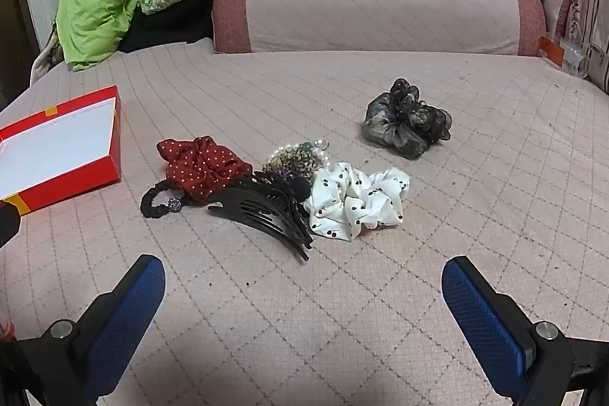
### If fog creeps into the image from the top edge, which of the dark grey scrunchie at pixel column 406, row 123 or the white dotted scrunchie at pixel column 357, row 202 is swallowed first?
The dark grey scrunchie

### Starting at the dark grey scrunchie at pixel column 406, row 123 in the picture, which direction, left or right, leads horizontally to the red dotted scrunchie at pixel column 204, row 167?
Left

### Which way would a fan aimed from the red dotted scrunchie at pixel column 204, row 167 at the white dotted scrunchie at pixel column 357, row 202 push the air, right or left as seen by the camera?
Right

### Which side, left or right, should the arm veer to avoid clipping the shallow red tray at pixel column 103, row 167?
Right

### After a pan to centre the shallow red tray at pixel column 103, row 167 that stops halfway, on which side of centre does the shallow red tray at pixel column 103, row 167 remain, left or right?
Left

